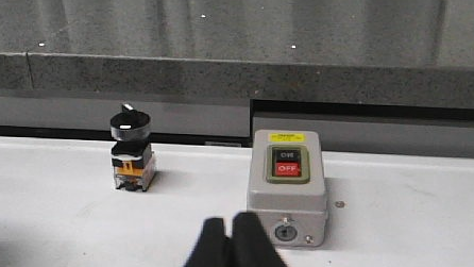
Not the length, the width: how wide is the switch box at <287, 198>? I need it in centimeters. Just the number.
5.6

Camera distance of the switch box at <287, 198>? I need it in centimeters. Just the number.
37.9

